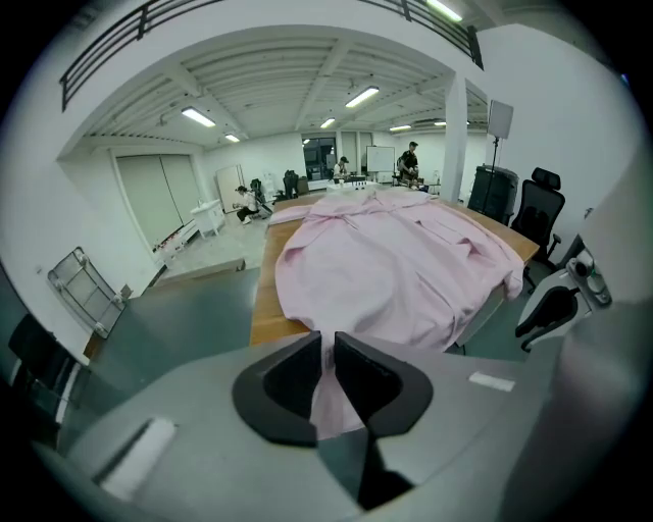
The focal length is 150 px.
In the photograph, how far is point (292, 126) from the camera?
14.988 feet

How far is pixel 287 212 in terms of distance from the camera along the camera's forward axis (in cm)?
67.5

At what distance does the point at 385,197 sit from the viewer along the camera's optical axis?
77.2 cm

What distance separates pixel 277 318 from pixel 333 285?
117 mm

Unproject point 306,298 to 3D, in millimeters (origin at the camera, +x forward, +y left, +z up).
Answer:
(267, 31, -72)

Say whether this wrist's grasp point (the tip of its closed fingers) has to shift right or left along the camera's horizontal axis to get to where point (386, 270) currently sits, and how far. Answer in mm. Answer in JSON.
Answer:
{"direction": "right", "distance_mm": 116}

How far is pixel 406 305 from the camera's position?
225 millimetres

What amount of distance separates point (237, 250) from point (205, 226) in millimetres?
1661

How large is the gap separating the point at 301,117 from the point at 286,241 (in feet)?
16.925

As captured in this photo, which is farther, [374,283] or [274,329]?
[374,283]

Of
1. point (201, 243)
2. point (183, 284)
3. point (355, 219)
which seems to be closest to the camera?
point (355, 219)

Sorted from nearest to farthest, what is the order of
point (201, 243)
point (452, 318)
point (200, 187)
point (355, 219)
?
point (452, 318) < point (355, 219) < point (201, 243) < point (200, 187)

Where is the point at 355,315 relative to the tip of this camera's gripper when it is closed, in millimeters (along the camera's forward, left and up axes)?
(119, -41, -37)

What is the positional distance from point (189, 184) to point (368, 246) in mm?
6257

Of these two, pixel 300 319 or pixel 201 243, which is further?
pixel 201 243

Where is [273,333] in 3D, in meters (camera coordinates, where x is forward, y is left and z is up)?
(0.213, 0.075, -0.115)

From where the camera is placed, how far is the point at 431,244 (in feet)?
1.175

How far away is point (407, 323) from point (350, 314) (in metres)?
0.088

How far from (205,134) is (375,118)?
577.4 centimetres

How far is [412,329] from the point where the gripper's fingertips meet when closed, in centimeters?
15.4

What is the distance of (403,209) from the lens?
602 millimetres

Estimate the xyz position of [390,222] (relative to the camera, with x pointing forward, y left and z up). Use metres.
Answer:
(0.485, -0.222, 0.117)

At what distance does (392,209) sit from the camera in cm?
59.0

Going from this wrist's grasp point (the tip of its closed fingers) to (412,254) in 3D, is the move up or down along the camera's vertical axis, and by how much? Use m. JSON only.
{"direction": "up", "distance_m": 0.061}

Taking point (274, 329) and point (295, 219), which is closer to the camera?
point (274, 329)

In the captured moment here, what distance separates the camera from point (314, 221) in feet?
1.740

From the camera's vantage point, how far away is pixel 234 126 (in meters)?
3.117
